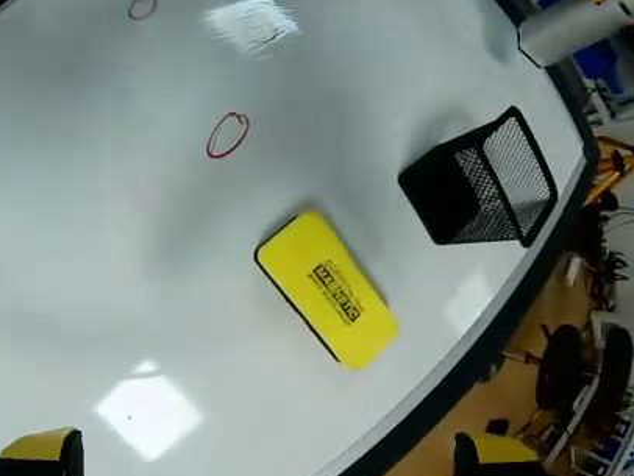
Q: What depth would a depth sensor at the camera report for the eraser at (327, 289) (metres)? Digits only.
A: 0.212
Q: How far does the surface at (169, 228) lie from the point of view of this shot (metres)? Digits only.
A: 0.207
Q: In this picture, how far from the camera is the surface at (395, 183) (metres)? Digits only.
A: 0.269
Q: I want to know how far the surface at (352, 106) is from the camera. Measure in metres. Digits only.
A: 0.263
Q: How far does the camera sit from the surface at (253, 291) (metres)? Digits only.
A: 0.223
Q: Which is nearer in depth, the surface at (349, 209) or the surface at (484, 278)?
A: surface at (349, 209)
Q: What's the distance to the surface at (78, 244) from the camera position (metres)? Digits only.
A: 0.184
